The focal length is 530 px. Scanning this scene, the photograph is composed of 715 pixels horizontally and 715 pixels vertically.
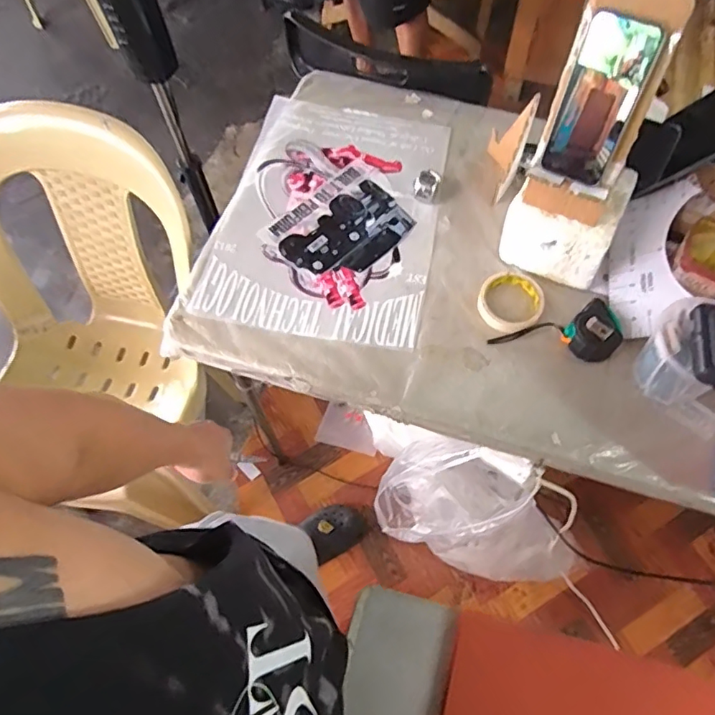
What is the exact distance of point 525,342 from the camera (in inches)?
29.08

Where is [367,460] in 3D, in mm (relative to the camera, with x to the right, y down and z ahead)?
(29, 285, 1453)

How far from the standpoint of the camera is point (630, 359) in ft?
2.355

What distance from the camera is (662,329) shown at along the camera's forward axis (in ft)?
2.091

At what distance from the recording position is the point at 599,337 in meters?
0.698

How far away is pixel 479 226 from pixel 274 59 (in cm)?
193.9

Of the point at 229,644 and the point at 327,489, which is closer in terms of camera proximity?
the point at 229,644

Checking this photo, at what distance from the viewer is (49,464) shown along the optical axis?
32.0 cm

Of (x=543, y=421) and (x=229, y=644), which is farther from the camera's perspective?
(x=543, y=421)

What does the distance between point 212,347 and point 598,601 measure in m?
1.176

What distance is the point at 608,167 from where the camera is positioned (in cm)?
63.3

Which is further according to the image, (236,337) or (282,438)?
(282,438)

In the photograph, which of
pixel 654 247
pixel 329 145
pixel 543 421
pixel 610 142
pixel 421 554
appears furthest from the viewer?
pixel 421 554

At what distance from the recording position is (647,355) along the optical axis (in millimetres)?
705

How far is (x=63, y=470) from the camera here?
1.100ft

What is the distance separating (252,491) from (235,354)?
0.804m

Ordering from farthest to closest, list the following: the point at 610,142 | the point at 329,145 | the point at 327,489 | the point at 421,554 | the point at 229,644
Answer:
1. the point at 327,489
2. the point at 421,554
3. the point at 329,145
4. the point at 610,142
5. the point at 229,644

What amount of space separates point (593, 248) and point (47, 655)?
71.7 cm

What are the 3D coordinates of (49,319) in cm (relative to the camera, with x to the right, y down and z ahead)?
(-64.4, -7.8, 117.8)

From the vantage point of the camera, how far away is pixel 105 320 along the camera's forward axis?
1173 millimetres

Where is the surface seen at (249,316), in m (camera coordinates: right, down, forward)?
(-0.154, -0.057, 0.785)

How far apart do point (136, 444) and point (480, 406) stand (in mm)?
426

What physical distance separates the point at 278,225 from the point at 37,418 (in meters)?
0.588
